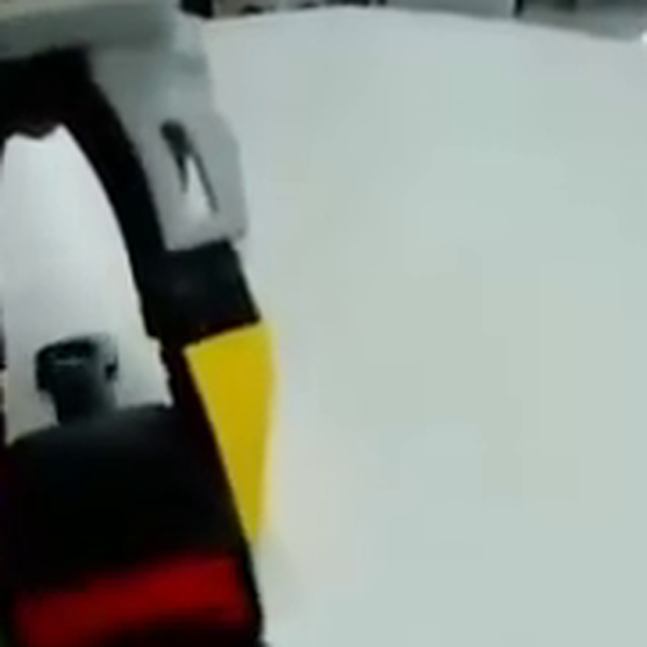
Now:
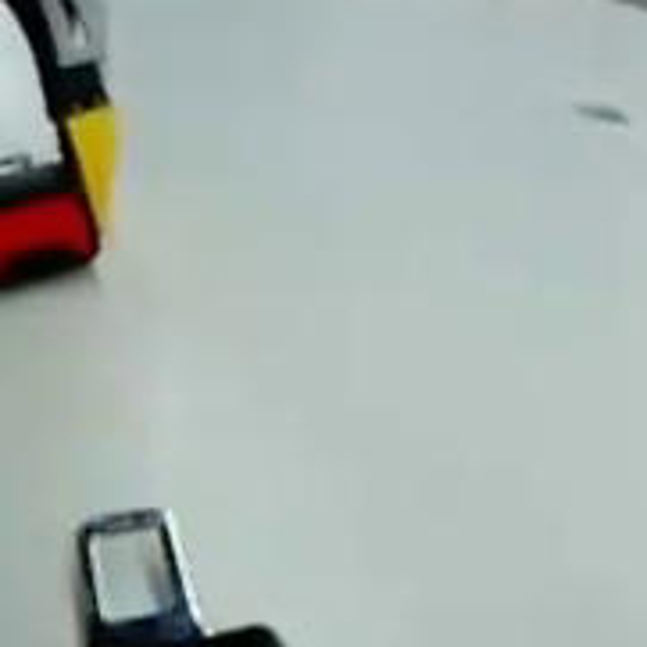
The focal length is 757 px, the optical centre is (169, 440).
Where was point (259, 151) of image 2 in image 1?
[452, 342]
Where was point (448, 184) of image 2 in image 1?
out of view
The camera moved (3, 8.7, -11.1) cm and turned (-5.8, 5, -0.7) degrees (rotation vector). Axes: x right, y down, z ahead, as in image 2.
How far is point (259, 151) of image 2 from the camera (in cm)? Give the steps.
Match in image 1: (452, 342)
Lens distortion: too large to triangulate
Depth by eye: about 35.6 cm
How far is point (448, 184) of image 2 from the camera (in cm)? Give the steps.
Match in image 1: out of view, so can't triangulate
Depth by eye: about 31.6 cm
